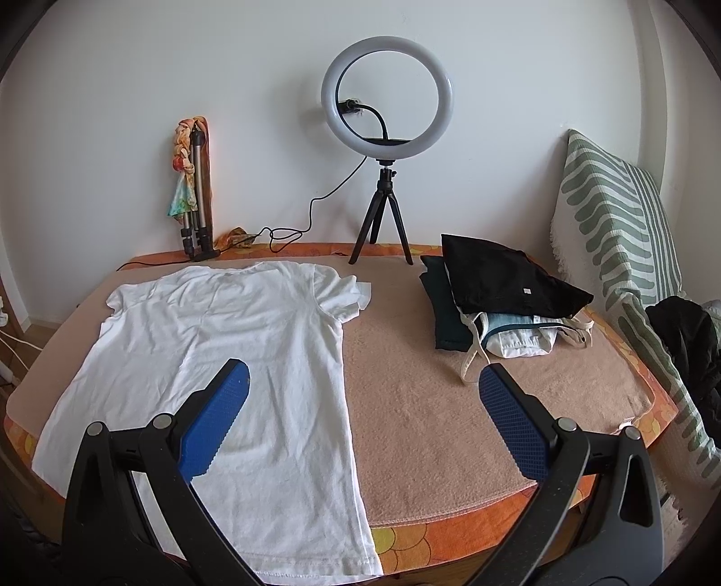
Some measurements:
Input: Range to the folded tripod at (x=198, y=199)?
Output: 21.2 inches.
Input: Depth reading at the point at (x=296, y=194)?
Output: 24.7 inches.
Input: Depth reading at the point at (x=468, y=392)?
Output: 12.2 inches.
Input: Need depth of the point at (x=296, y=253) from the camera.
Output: 24.8 inches.
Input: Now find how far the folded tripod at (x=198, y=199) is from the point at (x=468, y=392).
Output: 25.6 inches.
